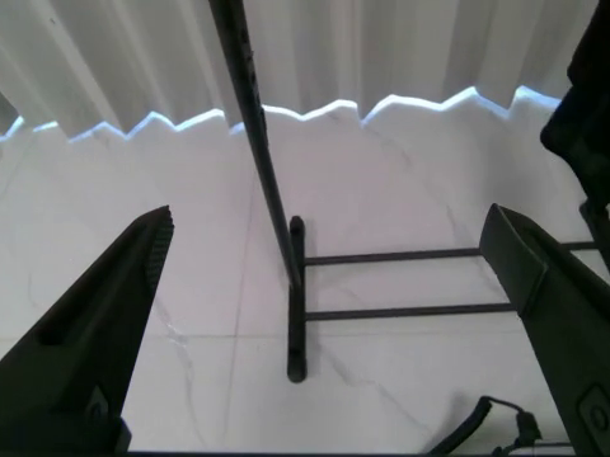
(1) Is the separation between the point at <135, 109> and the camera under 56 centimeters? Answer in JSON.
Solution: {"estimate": false}
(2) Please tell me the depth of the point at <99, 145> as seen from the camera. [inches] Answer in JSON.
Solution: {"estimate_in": 49.6}
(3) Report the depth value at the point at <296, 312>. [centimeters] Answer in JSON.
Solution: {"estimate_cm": 87.5}
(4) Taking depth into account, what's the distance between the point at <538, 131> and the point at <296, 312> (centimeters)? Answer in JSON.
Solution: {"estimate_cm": 85.2}
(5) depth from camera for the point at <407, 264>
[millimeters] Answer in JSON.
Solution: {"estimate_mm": 955}
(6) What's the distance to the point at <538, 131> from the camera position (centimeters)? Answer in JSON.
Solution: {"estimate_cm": 116.2}
